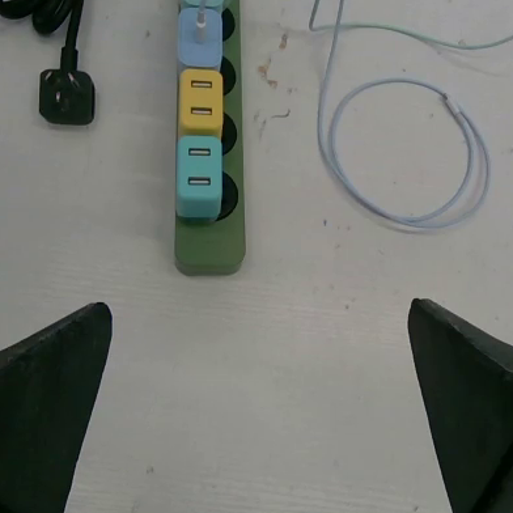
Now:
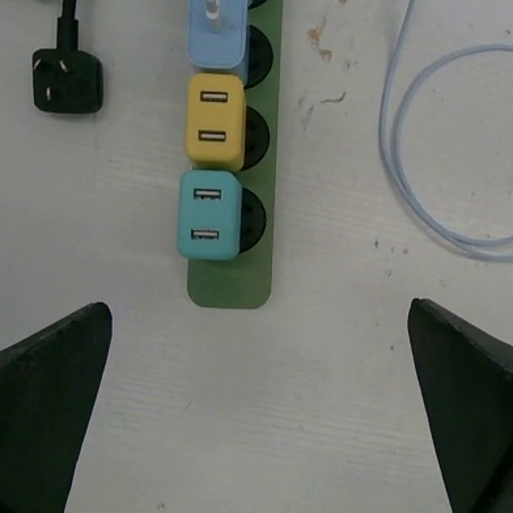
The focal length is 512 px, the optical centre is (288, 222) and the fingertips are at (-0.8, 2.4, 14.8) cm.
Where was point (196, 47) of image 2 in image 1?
[186, 52]
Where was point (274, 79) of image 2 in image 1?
[237, 93]
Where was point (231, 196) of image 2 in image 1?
[218, 155]
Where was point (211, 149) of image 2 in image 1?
[201, 120]
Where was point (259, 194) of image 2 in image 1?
[231, 175]
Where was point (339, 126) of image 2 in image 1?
[287, 134]
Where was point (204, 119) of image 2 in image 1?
[195, 99]
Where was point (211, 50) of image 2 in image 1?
[197, 54]
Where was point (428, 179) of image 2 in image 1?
[359, 172]
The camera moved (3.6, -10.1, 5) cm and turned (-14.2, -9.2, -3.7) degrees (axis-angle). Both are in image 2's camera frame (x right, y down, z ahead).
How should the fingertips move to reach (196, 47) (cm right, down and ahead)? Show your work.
Same point in image 1: (186, 52)
Lens distortion: small
With the camera's turn undone = (186, 52) rotated by (14.2, 9.2, 3.7) degrees = (279, -105)
Parallax in y = -105 − 47 = -152 px
Pixels from centre = -105 − 222 = -327 px
Depth = (focal length × move down − pixels from centre × move ahead) / parallax = (512 × (-10.1) − (-327) × 5) / (-152) = (-5171.2 − (-1635)) / (-152) = -3536.2 / (-152) = 23.3 cm
Right of the camera = (x − centre x) × depth / focal length = (196 − 288) × 23.3 / 512 = -4.2 cm
Down from the camera = (y − centre y) × depth / focal length = (47 − 222) × 23.3 / 512 = -8.0 cm
From the fingertips = (right, down, depth) − fingertips = (-4.2, -8.0, 23.3) − (-0.8, 2.4, 14.8) = (-3.4, -10.4, 8.5) cm
Would closing now pinch that exact spot? no
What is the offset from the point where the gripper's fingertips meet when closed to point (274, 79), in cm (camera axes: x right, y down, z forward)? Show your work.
Same point in image 1: (237, 93)
Lens distortion: small
With the camera's turn undone = (237, 93) rotated by (14.2, 9.2, 3.7) degrees = (333, -55)
Parallax in y = -55 − 79 = -134 px
Pixels from centre = -55 − 222 = -277 px
Depth = (focal length × move down − pixels from centre × move ahead) / parallax = (512 × (-10.1) − (-277) × 5) / (-134) = (-5171.2 − (-1385)) / (-134) = -3786.2 / (-134) = 28.3 cm
Right of the camera = (x − centre x) × depth / focal length = (274 − 288) × 28.3 / 512 = -0.8 cm
Down from the camera = (y − centre y) × depth / focal length = (79 − 222) × 28.3 / 512 = -7.9 cm
From the fingertips = (right, down, depth) − fingertips = (-0.8, -7.9, 28.3) − (-0.8, 2.4, 14.8) = (0.0, -10.3, 13.5) cm
Would closing now pinch that exact spot? no
